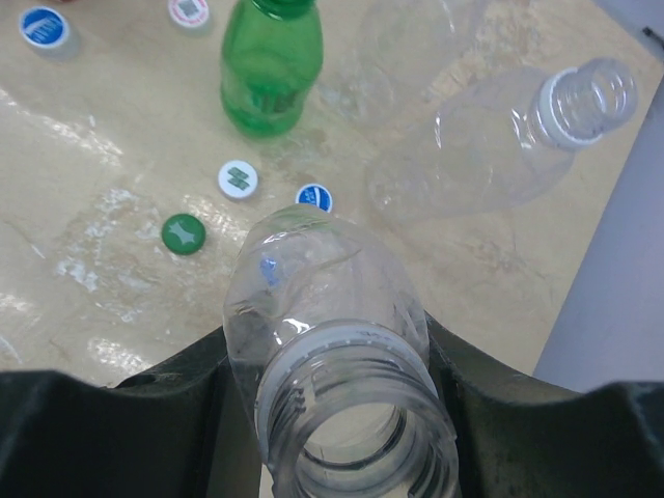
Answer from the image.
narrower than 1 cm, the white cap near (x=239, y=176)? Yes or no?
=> no
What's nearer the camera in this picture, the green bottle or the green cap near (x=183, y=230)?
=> green bottle
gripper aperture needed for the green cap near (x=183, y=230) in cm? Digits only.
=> 3.0
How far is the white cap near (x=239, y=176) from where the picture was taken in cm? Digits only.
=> 30.4
